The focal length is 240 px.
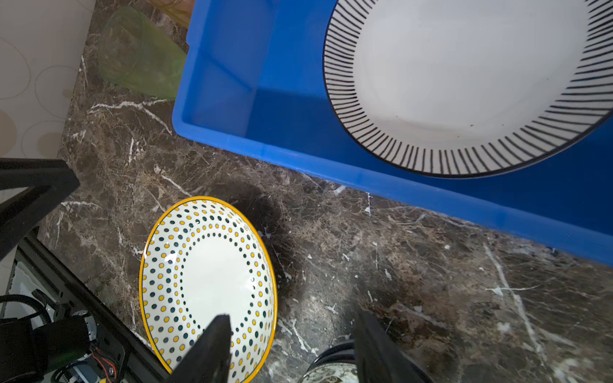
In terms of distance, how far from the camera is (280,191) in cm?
28.5

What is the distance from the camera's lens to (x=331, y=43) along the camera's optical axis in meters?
0.217

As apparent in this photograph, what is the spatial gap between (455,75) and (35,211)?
32.9 centimetres

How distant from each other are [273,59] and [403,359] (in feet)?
0.989

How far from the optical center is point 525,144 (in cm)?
17.0

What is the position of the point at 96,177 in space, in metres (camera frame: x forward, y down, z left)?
(0.416, -0.023, 0.378)

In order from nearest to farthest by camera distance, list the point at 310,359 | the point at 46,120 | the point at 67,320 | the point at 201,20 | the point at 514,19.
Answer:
the point at 514,19
the point at 201,20
the point at 310,359
the point at 67,320
the point at 46,120

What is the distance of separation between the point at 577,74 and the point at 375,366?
22.1 centimetres

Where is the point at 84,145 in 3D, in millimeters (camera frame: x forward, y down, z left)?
(434, -81, 418)

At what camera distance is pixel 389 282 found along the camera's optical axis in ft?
0.782

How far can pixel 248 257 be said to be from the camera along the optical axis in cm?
28.5

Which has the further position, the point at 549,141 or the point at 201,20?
the point at 201,20

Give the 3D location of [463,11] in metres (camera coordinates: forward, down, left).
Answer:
(0.196, -0.132, -0.123)

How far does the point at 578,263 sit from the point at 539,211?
4.3cm

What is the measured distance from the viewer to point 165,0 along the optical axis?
0.249 m

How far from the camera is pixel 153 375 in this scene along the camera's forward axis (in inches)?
13.28

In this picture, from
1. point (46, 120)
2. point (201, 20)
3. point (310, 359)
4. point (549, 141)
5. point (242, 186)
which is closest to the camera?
point (549, 141)

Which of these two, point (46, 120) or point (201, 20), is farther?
point (46, 120)

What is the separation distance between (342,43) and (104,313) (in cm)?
49.9

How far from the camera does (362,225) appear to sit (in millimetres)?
250

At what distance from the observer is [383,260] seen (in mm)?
241

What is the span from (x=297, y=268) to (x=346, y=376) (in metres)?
0.101

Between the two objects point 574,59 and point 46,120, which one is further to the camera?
point 46,120
